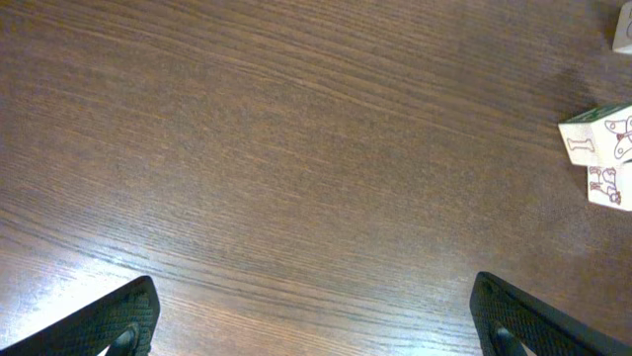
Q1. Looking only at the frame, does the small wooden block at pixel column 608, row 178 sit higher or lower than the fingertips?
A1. Higher.

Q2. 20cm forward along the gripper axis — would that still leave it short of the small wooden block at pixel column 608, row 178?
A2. No.

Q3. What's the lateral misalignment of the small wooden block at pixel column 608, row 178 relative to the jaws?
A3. Right by 19cm.

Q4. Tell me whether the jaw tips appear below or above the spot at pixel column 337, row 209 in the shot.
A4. Below.

